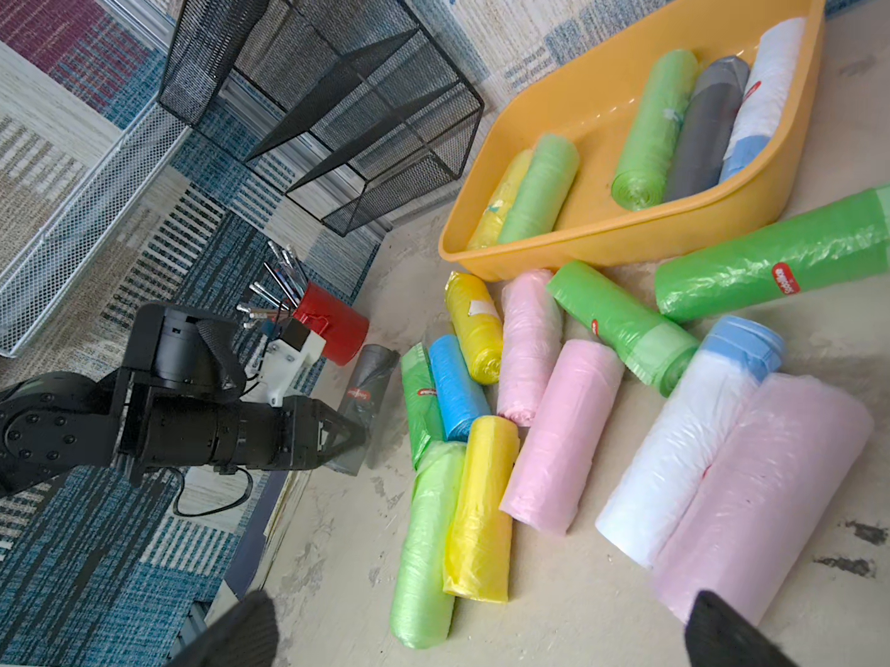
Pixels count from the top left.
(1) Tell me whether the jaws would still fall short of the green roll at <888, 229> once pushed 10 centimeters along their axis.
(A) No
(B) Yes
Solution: B
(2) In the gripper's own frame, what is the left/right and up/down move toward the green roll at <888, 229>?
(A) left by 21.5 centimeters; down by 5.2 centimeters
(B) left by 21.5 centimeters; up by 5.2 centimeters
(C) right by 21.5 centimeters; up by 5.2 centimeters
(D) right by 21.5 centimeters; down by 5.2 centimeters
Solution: C
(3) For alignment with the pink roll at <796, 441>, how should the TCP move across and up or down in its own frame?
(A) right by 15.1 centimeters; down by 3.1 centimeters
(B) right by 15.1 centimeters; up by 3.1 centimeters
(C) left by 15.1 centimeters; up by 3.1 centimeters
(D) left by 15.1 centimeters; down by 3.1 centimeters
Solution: A
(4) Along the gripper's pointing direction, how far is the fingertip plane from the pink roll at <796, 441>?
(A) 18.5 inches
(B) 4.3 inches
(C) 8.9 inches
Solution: B
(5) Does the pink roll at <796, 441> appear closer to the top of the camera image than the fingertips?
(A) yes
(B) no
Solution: A
